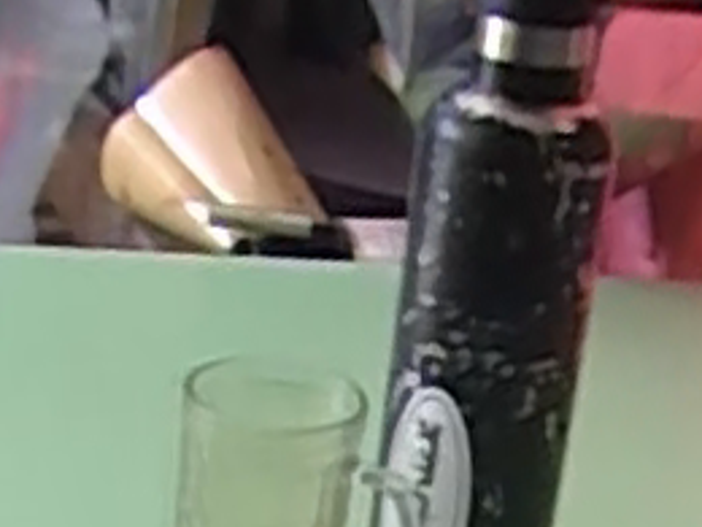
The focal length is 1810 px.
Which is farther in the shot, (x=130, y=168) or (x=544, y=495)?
(x=130, y=168)

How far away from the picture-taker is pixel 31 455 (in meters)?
1.216

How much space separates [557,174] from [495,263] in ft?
0.140

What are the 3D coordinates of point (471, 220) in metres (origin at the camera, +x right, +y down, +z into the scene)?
(0.048, -0.017, 0.732)

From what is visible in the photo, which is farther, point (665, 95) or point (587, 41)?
point (665, 95)

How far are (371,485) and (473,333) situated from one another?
3.07 inches

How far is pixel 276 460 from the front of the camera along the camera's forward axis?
2.469ft

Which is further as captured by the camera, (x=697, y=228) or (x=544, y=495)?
(x=697, y=228)

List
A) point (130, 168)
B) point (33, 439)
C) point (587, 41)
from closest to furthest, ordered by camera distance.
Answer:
point (587, 41) → point (33, 439) → point (130, 168)

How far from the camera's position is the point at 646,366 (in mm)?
1287

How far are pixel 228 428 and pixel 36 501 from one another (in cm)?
50.5

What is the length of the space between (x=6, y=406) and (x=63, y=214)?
1.553 ft

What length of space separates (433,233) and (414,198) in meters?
0.017

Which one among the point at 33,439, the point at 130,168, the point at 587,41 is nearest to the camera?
the point at 587,41

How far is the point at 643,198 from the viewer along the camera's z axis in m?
1.305

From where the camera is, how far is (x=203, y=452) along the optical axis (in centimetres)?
76.2

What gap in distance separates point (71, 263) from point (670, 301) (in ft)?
1.386

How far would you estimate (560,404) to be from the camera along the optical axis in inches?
29.61

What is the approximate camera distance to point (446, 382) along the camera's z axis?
75.5 centimetres

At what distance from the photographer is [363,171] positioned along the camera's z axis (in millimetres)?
1585

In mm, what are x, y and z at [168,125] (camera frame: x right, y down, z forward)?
(-144, -108, 1427)

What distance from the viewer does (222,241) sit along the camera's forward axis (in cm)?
135.4

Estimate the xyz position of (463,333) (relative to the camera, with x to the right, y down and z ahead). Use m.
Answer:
(0.046, 0.029, 0.739)
